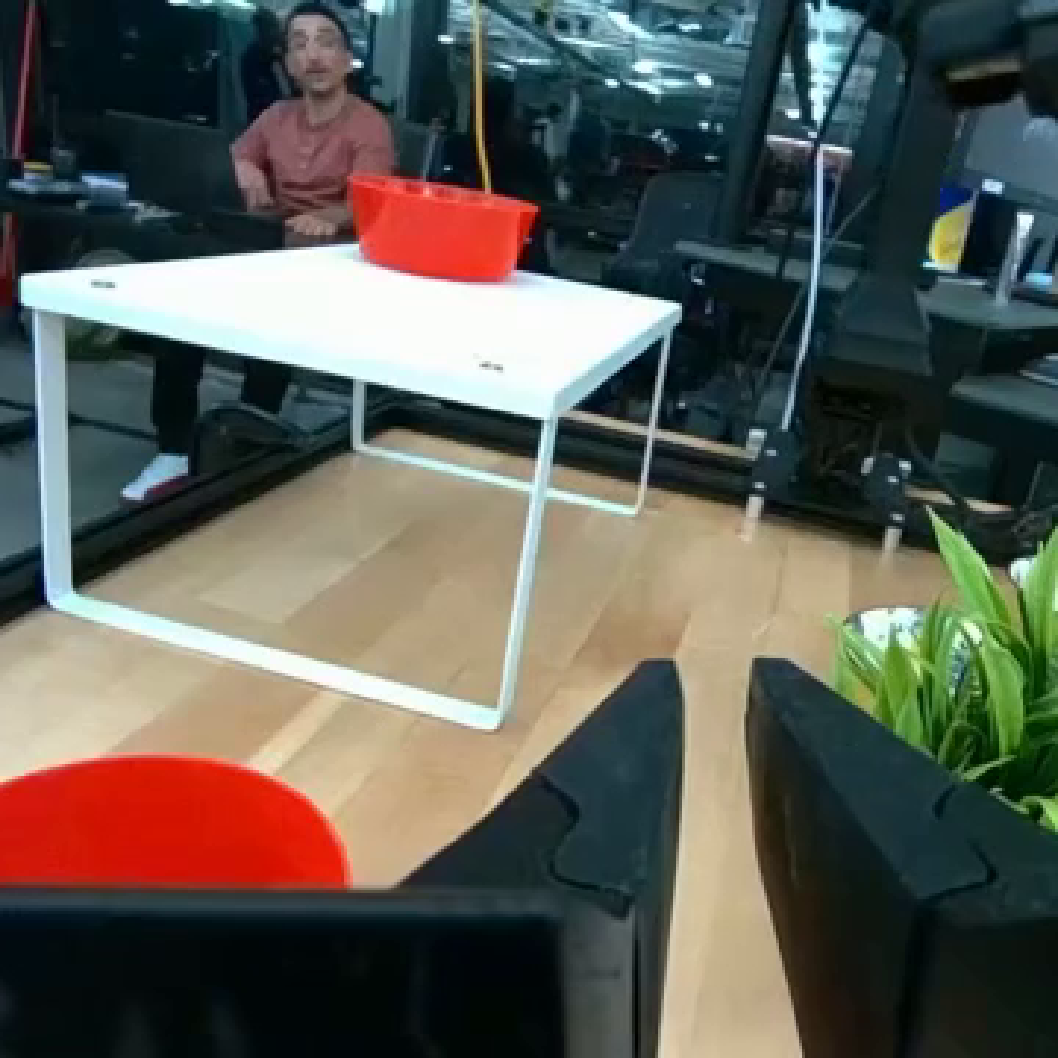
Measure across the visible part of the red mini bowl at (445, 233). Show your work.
Physical size ≈ 11.3 cm
Opposite edges: (353, 217), (521, 245)
Apparent size = √((521 − 353)² + (245 − 217)²) = 170 px
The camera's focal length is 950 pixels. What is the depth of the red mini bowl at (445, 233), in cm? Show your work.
Depth = focal length × physical size ÷ apparent size = 950 × 11.3 ÷ 170 = 63.1 cm
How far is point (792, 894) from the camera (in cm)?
8.5
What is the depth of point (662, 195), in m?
3.09
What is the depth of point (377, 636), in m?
0.48
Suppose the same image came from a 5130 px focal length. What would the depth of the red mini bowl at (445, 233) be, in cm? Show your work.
Depth = focal length × physical size ÷ apparent size = 5130 × 11.3 ÷ 170 = 341.0 cm
